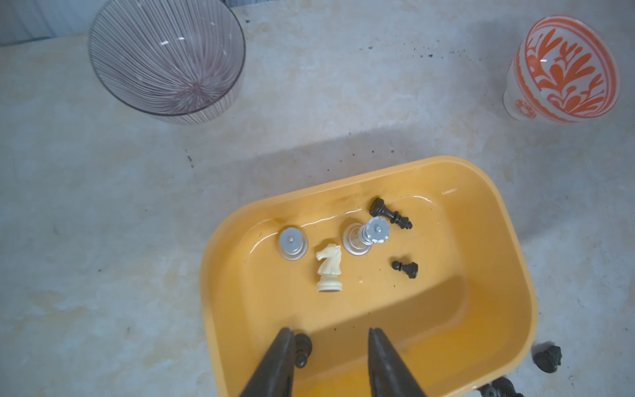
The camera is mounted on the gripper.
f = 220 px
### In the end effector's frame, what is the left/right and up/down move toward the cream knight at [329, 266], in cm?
0.6 cm to the right and 5.0 cm down

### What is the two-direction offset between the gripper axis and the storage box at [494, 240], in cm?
15.0 cm to the right and 2.3 cm down

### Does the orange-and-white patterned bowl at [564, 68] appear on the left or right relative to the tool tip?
Right

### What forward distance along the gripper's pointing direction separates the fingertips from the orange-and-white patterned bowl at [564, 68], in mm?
Around 238 mm

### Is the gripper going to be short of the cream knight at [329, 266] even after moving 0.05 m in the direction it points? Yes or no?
Yes

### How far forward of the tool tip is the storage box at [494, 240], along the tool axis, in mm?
Around 99 mm

